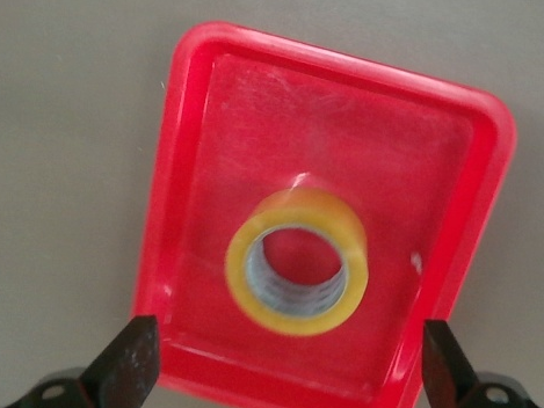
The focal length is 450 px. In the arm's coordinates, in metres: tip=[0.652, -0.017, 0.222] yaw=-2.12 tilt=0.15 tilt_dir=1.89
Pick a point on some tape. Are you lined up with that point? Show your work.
Tape: pixel (287, 306)
Where the gripper would land: (333, 177)
Error right in the picture ≈ -0.038 m
Error up in the picture ≈ -0.103 m
Picture right, in the arm's axes = (cos(yaw), sin(yaw)) = (cos(-2.12), sin(-2.12)) = (-0.522, -0.853)
Picture up, in the arm's axes = (-sin(yaw), cos(yaw)) = (0.853, -0.522)
Move = error right × picture right + error up × picture up = -0.038 × (-0.522, -0.853) + (-0.103) × (0.853, -0.522) = (-0.068, 0.086) m
Target = tip + move = (0.652, -0.017) + (-0.068, 0.086) = (0.584, 0.069) m
Length of the move = √((-0.068)² + 0.086²) = 0.110 m
Lined up (within 0.02 m)? 0.110 ≥ 0.02, so no
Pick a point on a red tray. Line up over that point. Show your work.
Red tray: pixel (268, 113)
Where the gripper would land: (333, 177)
Error right in the picture ≈ -0.054 m
Error up in the picture ≈ 0.055 m
Picture right, in the arm's axes = (cos(yaw), sin(yaw)) = (cos(-2.12), sin(-2.12)) = (-0.522, -0.853)
Picture up, in the arm's axes = (-sin(yaw), cos(yaw)) = (0.853, -0.522)
Move = error right × picture right + error up × picture up = -0.054 × (-0.522, -0.853) + 0.055 × (0.853, -0.522) = (0.075, 0.017) m
Target = tip + move = (0.652, -0.017) + (0.075, 0.017) = (0.727, 0.000) m
Length of the move = √(0.075² + 0.017²) = 0.077 m
Already lined up (within 0.02 m)? 0.077 ≥ 0.02, so no
